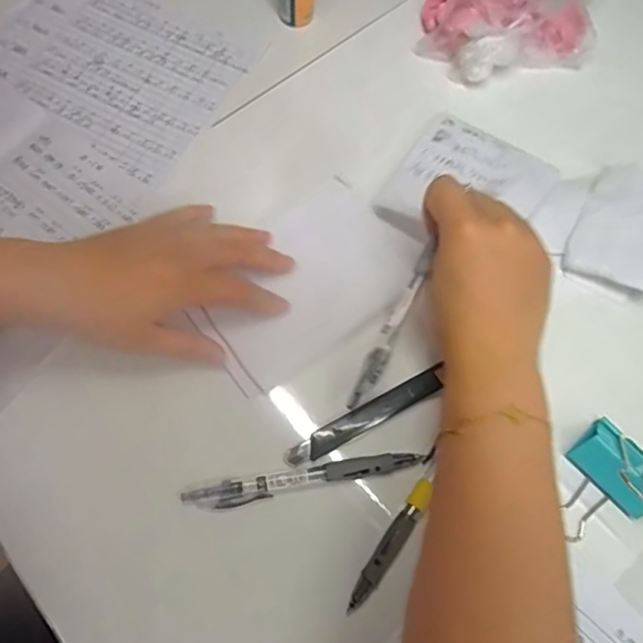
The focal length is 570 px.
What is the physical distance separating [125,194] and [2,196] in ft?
0.282

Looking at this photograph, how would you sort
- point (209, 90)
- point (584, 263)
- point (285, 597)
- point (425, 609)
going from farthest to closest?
point (209, 90) → point (584, 263) → point (285, 597) → point (425, 609)

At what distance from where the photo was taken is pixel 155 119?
0.431 metres

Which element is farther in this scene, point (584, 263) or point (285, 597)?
point (584, 263)

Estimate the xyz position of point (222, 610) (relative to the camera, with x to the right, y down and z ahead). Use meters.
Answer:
(-0.057, 0.166, 0.322)

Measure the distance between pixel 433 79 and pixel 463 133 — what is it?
6.7 cm

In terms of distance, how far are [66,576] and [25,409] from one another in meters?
0.102

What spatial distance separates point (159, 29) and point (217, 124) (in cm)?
10.8

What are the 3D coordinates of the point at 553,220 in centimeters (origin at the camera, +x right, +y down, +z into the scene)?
(15.7, -6.8, 39.0)

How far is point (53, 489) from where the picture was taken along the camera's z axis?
1.117 feet

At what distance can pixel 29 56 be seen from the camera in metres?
0.447

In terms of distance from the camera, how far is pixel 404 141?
423 millimetres

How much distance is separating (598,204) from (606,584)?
241 millimetres

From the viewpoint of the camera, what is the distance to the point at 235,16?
1.530ft

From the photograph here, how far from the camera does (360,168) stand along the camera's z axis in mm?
413

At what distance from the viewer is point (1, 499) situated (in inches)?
13.11

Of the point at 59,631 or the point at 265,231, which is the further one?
the point at 265,231

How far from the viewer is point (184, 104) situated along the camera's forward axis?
0.435m

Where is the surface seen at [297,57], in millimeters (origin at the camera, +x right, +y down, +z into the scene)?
(-19, -211, 457)

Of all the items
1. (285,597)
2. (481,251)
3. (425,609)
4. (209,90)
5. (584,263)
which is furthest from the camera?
(209,90)

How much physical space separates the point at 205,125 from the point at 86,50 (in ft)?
0.405

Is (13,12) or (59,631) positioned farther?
(13,12)

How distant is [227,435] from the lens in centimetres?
34.9
